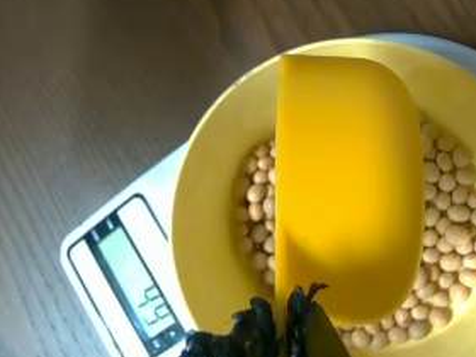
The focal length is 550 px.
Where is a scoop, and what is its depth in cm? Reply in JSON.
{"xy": [351, 186], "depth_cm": 11.6}
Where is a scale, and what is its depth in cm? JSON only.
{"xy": [118, 250], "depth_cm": 26.1}
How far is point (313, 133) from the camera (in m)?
0.118
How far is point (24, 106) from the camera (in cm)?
30.2
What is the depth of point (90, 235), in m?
0.266
